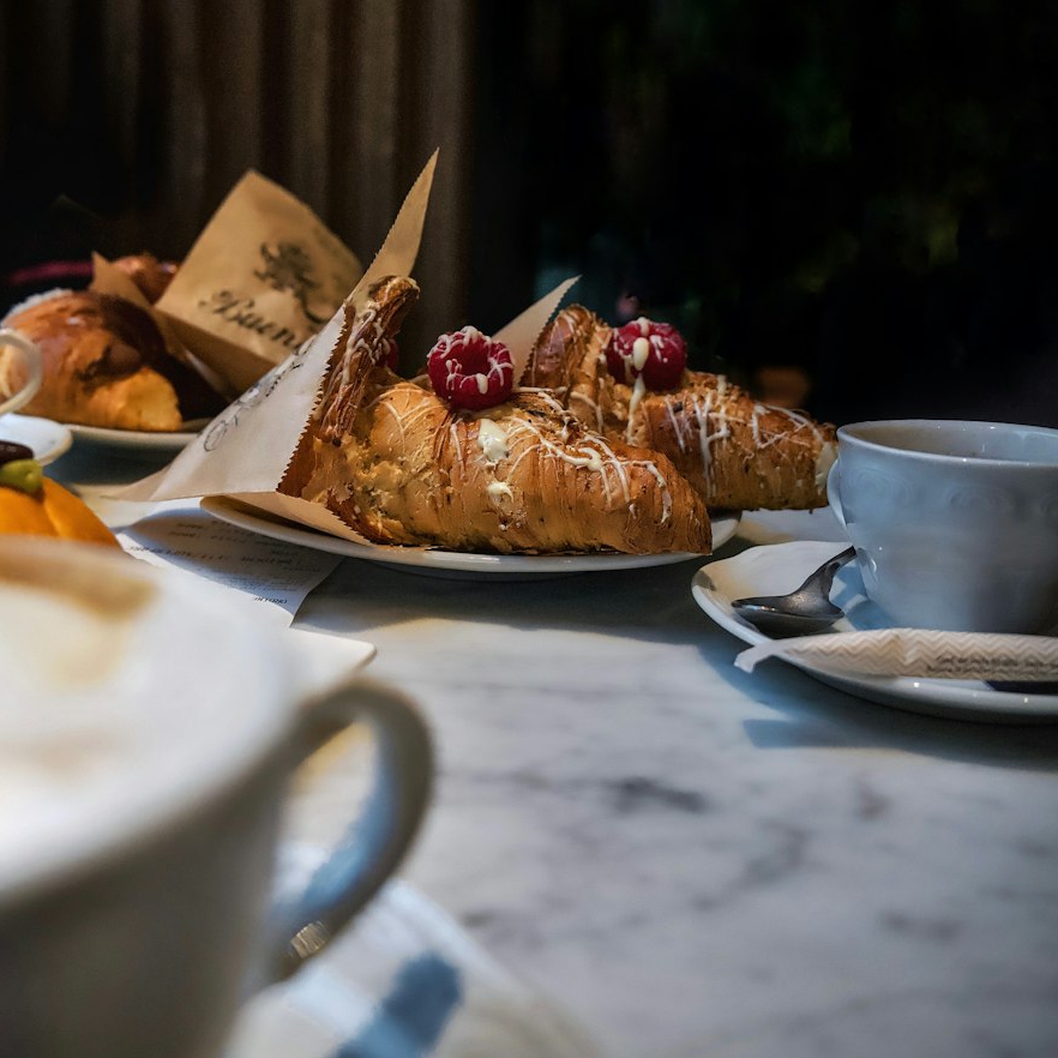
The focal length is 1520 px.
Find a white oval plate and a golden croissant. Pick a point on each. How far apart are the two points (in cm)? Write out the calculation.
White oval plate: pixel (450, 555), depth ≈ 57.7 cm
Golden croissant: pixel (479, 464), depth ≈ 61.5 cm
Gap across the image ≈ 3.5 cm
Depth gap = 61.5 - 57.7 = 3.8 cm
Distance = √(gap across the image² + depth gap²) = √(3.5² + 3.8²) = 5.2 cm
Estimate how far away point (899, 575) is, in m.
0.508
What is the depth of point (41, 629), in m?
0.250
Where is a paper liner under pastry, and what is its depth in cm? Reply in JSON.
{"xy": [299, 394], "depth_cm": 61.5}
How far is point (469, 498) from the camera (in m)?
0.611
